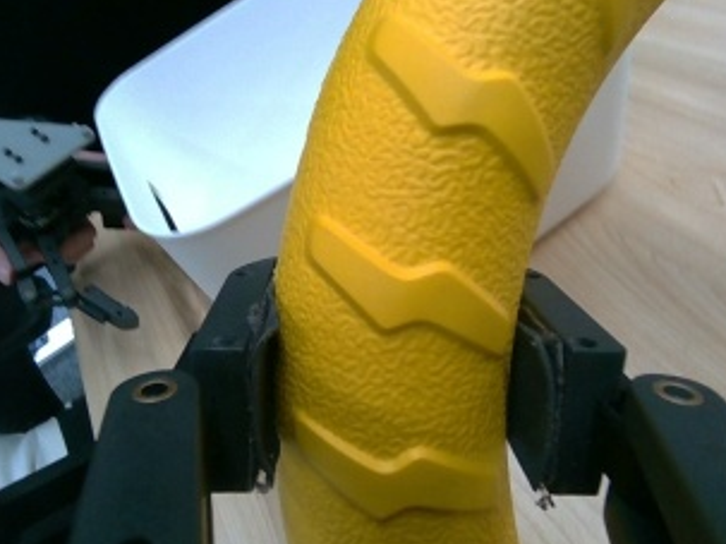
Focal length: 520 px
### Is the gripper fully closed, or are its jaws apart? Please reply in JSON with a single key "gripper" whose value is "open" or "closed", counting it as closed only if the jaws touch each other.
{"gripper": "open"}

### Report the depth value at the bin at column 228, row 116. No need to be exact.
35 cm

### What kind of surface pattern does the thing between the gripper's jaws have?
It has a bumpy, pebbled texture with smooth raised zigzag bands across it.

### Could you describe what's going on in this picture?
A black gripper holds a curved, textured yellow object up close to the camera. Behind it, a white container with rounded corners sits on a light wood-grain surface. At the left, part of a hand and some dark mechanical equipment can be seen against a dark background.

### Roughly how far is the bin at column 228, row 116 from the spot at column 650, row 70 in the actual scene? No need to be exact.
30 cm

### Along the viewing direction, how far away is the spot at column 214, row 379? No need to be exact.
7 cm

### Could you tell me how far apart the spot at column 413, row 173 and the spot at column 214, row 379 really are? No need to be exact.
4 cm

